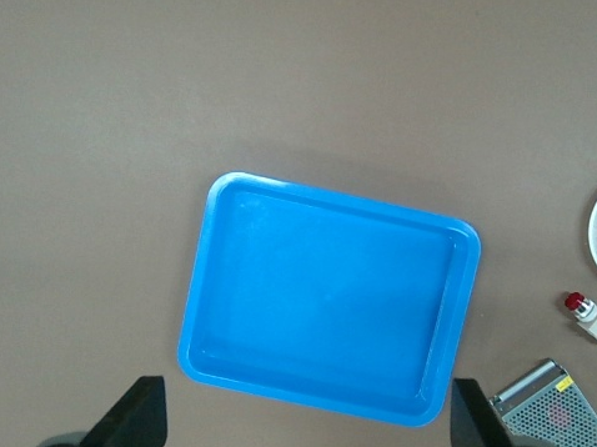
What's the distance from my viewpoint to the blue tray at (216, 199) (cm)? Reply in plain English.
=> 58.7 cm or so.
What's the distance from my viewpoint to the spot at (401, 282) (cm)? Reply in plain English.
=> 60.8 cm or so.
What's the distance from my viewpoint to the spot at (311, 104) (cm)? Reply in plain English.
=> 59.9 cm or so.
What's the distance from my viewpoint to the spot at (596, 401) (cm)? Reply in plain English.
=> 60.5 cm or so.
What's the distance from my viewpoint to the spot at (391, 251) (cm)? Reply in plain English.
=> 60.6 cm or so.
What's the distance from my viewpoint to the spot at (264, 15) (cm)? Reply in plain English.
=> 59.5 cm or so.
Depth estimate for the spot at (523, 423), please. (Unit: cm) Reply in plain English.
=> About 57.7 cm.
What's the z-distance of the spot at (537, 182) from the camera (cm)? Reply in plain English.
=> 58.9 cm from the camera.
